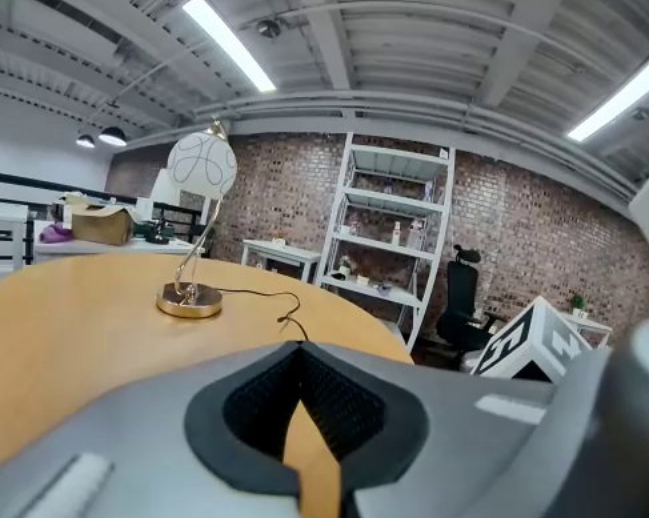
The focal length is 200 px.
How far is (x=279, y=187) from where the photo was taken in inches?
102.75

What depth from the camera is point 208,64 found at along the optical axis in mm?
1734

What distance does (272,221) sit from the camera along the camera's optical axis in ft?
8.70

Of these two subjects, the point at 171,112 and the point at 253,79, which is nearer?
the point at 253,79

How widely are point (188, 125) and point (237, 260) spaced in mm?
3126

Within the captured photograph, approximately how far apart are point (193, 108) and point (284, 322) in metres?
3.74

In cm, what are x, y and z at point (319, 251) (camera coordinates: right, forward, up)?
(-6.6, 253.1, 10.0)

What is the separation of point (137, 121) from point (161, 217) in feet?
17.21

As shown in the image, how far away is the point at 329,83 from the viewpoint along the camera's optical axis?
2.07 meters

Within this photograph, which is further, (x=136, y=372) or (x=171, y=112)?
(x=171, y=112)

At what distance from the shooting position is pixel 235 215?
2785 mm

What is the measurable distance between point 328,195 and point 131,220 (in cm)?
214.0

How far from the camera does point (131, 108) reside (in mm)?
2107

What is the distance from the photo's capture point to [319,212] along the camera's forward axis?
250.5 cm

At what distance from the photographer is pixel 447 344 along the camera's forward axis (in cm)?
217.5

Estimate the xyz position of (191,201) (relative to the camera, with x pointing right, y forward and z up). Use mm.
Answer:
(-2345, 2994, 999)

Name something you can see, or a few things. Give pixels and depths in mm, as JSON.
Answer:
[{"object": "lamp", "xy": [201, 165], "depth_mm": 268}]

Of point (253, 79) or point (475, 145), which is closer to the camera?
point (253, 79)
